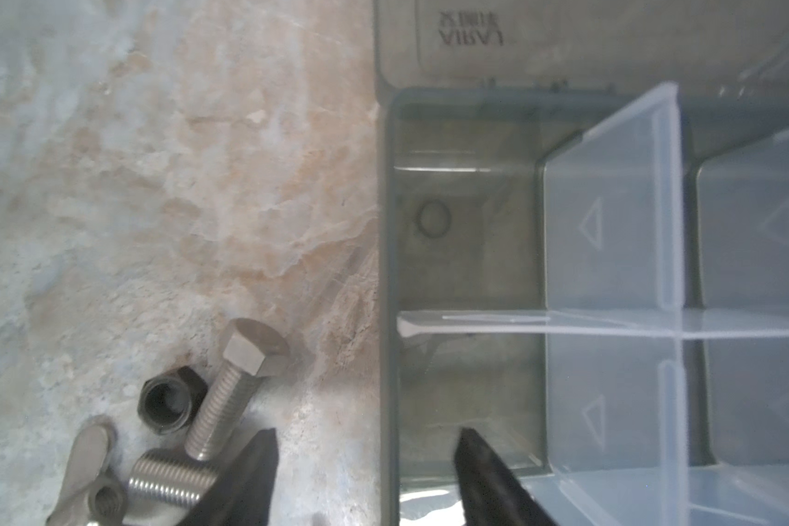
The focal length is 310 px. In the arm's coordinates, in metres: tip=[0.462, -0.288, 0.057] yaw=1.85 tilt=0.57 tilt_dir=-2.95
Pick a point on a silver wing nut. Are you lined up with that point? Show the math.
Silver wing nut: at (90, 471)
Where the gripper would land: (357, 402)
Error right in the picture ≈ -0.107 m
Error up in the picture ≈ -0.022 m
Picture right, in the arm's axes = (cos(yaw), sin(yaw)) = (cos(1.85), sin(1.85)) = (-0.276, 0.961)
Picture up, in the arm's axes = (-sin(yaw), cos(yaw)) = (-0.961, -0.276)
Move = error right × picture right + error up × picture up = -0.107 × (-0.276, 0.961) + (-0.022) × (-0.961, -0.276) = (0.051, -0.097) m
Goal = tip + move = (0.462, -0.288) + (0.051, -0.097) = (0.513, -0.385) m
Length of the move = √(0.051² + (-0.097)²) = 0.110 m
Lined up (within 0.02 m)? 0.110 ≥ 0.02, so no
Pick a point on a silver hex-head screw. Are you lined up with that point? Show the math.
Silver hex-head screw: at (230, 393)
Where the gripper would land: (357, 402)
Error right in the picture ≈ -0.050 m
Error up in the picture ≈ 0.008 m
Picture right, in the arm's axes = (cos(yaw), sin(yaw)) = (cos(1.85), sin(1.85)) = (-0.276, 0.961)
Picture up, in the arm's axes = (-sin(yaw), cos(yaw)) = (-0.961, -0.276)
Move = error right × picture right + error up × picture up = -0.050 × (-0.276, 0.961) + 0.008 × (-0.961, -0.276) = (0.006, -0.050) m
Goal = tip + move = (0.462, -0.288) + (0.006, -0.050) = (0.468, -0.338) m
Length of the move = √(0.006² + (-0.050)²) = 0.050 m
Lined up (within 0.02 m)? 0.050 ≥ 0.02, so no
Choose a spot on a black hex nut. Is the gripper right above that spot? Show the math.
Black hex nut: at (171, 401)
Where the gripper would land: (357, 402)
Error right in the picture ≈ -0.075 m
Error up in the picture ≈ 0.004 m
Picture right, in the arm's axes = (cos(yaw), sin(yaw)) = (cos(1.85), sin(1.85)) = (-0.276, 0.961)
Picture up, in the arm's axes = (-sin(yaw), cos(yaw)) = (-0.961, -0.276)
Move = error right × picture right + error up × picture up = -0.075 × (-0.276, 0.961) + 0.004 × (-0.961, -0.276) = (0.017, -0.073) m
Goal = tip + move = (0.462, -0.288) + (0.017, -0.073) = (0.479, -0.361) m
Length of the move = √(0.017² + (-0.073)²) = 0.075 m
Lined up (within 0.02 m)? 0.075 ≥ 0.02, so no
